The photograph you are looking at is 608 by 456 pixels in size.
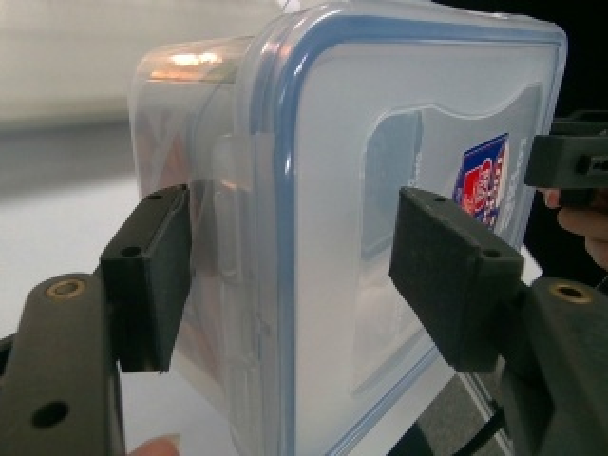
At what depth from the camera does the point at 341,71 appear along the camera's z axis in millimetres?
96

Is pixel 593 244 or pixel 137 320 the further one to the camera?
pixel 593 244

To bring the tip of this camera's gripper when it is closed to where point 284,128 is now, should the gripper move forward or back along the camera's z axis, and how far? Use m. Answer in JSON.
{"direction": "back", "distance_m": 0.026}

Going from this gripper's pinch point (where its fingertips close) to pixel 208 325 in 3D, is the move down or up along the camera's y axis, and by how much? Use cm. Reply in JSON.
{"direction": "down", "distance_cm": 2.8}

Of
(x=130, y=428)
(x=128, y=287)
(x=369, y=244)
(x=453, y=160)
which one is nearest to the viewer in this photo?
(x=128, y=287)

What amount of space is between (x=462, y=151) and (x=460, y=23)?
51mm

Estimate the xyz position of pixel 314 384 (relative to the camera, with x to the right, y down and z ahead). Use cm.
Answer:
(0.3, 4.8, 12.7)

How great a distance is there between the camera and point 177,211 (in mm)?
97

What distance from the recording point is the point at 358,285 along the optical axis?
13.4 centimetres

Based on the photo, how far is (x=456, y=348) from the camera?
84mm

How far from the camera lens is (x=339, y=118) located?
99 millimetres

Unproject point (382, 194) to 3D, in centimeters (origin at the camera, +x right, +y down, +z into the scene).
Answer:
(2.4, -1.0, 12.9)

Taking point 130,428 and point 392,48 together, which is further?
point 130,428

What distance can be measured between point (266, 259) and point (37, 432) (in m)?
0.06

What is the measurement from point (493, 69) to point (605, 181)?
8.0 centimetres

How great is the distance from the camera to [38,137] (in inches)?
9.53

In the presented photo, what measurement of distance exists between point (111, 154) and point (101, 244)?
6.7cm

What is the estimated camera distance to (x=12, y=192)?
218mm

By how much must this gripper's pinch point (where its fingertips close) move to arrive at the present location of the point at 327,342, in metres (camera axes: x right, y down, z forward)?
(0.008, 0.033, 0.016)

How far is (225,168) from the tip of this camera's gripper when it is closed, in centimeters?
3.0

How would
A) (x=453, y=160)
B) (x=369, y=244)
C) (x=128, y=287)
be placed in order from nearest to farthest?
(x=128, y=287), (x=369, y=244), (x=453, y=160)

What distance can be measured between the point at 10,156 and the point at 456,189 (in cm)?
24.2

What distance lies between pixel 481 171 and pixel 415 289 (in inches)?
4.50

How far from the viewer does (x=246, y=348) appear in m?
0.10

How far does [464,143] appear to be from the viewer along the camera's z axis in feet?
0.57

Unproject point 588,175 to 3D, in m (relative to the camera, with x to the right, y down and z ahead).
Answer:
(0.129, -0.024, 0.200)

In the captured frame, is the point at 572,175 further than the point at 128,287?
Yes
